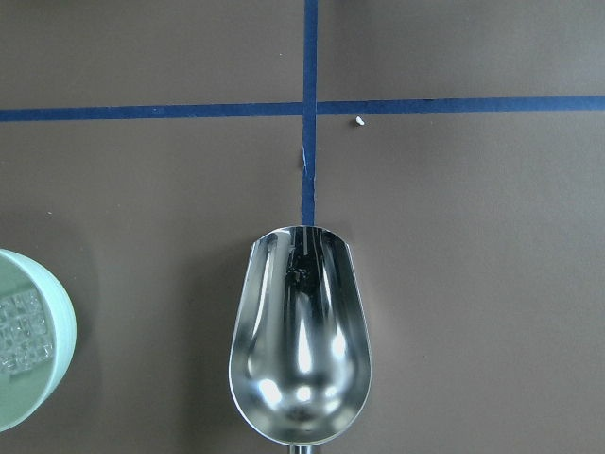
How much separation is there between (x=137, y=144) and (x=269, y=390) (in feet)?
0.707

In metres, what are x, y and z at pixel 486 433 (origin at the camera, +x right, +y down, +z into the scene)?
(0.135, 0.154, 0.323)

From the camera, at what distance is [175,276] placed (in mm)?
349

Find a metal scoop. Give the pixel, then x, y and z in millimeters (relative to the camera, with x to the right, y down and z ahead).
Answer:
(298, 340), at (-4, 82, 309)

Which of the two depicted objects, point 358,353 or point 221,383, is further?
point 221,383

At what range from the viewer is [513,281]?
12.57 inches

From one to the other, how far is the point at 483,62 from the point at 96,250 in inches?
13.08

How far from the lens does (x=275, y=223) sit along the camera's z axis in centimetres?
33.8

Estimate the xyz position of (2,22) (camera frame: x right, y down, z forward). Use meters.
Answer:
(-0.251, -0.169, 0.361)

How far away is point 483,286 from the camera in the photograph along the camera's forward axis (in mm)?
322

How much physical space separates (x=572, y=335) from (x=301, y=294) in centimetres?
19.8

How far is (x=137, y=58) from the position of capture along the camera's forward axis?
0.348m

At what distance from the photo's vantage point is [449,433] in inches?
12.84

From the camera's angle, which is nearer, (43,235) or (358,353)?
(358,353)

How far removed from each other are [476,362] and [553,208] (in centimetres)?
12.5

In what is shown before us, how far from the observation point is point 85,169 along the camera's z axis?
13.99 inches

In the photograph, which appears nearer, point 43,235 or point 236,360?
point 236,360

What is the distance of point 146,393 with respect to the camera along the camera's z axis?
353 millimetres
